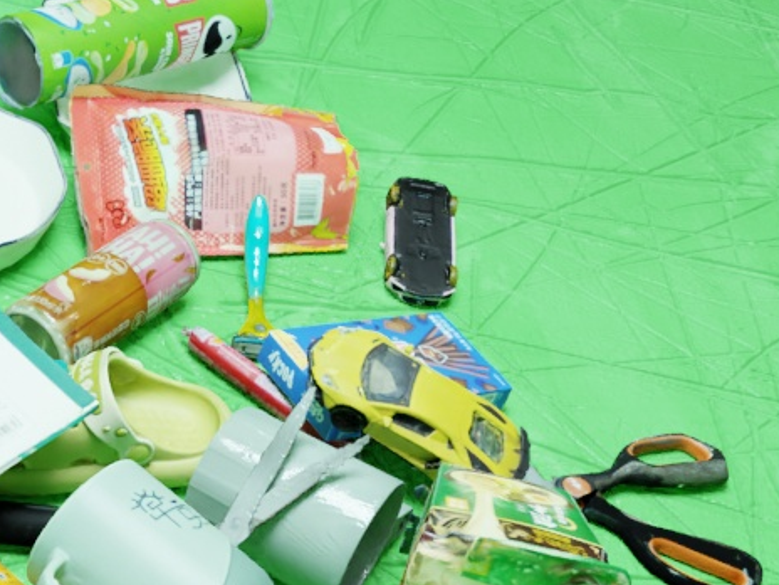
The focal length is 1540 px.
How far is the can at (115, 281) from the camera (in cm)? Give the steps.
Edges: (32, 340), (193, 240)
True size: about 12.3 cm
Apparent size = sqrt((193 - 32)^2 + (340 - 240)^2) = 190 px
Distance from the camera = focal length * true size / apparent size = 1540 * 12.3 / 190 = 99.7 cm
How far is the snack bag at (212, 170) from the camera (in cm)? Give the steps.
Edges: (72, 162), (359, 177)
True size: about 20.8 cm
Apparent size = sqrt((359 - 72)^2 + (177 - 162)^2) = 287 px
Distance from the camera = focal length * true size / apparent size = 1540 * 20.8 / 287 = 111.6 cm
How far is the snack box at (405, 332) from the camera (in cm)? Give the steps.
Edges: (282, 402), (497, 370)
True size: about 14.4 cm
Apparent size = sqrt((497 - 282)^2 + (402 - 370)^2) = 217 px
Distance from the camera = focal length * true size / apparent size = 1540 * 14.4 / 217 = 102.2 cm
